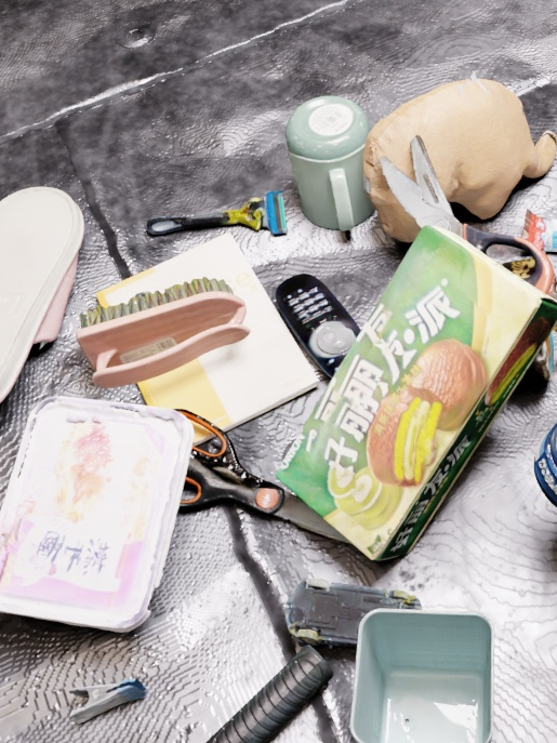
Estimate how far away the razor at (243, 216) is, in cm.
99.2
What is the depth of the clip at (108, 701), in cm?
73.6
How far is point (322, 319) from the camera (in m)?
0.89
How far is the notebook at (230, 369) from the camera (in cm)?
91.8
